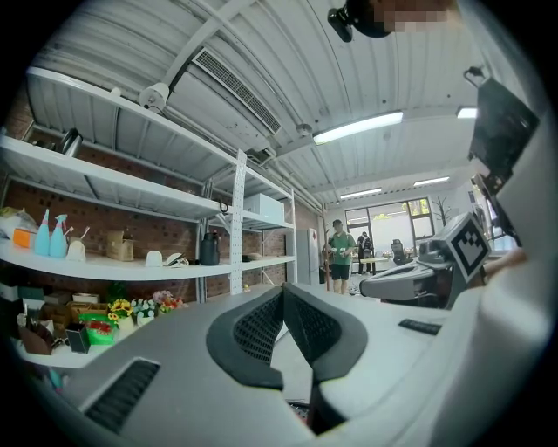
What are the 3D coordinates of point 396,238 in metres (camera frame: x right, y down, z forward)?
(4.552, 0.547, 4.298)

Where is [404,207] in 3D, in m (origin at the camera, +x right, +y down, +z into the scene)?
(5.013, -0.727, 4.221)

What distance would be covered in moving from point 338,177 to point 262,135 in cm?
251.7

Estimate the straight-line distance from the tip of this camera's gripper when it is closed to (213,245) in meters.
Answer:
0.850

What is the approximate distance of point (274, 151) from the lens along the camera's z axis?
2.040m

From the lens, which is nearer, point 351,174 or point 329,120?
point 329,120

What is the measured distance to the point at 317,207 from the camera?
4563 mm

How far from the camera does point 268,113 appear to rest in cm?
129.3

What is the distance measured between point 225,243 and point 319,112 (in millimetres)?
2186

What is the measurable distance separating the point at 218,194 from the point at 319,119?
5.808ft

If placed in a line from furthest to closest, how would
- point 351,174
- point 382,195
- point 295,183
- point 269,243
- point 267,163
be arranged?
point 382,195 → point 351,174 → point 295,183 → point 269,243 → point 267,163

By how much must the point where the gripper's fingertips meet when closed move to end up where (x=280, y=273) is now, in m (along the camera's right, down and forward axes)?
(-0.047, 0.931, 2.464)

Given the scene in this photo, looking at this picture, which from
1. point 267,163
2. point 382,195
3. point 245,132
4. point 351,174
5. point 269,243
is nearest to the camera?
point 245,132

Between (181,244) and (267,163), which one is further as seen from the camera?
(267,163)

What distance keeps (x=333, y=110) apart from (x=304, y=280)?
9.354 ft

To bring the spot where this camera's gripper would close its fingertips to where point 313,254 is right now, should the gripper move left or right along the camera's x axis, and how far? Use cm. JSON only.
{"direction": "right", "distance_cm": 62.8}

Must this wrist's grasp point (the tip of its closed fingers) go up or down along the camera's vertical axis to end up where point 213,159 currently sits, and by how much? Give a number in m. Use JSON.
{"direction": "up", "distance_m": 0.605}

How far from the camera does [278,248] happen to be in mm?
2638

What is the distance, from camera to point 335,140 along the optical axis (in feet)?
6.652

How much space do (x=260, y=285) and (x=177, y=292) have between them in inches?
42.83

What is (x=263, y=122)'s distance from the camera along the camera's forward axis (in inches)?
52.73

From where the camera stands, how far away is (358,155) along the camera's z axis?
2376 millimetres

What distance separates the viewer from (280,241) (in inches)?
107.07

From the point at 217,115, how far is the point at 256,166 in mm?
1027

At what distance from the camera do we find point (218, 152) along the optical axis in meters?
0.860

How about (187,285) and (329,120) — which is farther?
(329,120)

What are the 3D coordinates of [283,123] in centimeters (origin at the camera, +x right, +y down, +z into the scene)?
(2.3, -151.1, 167.8)
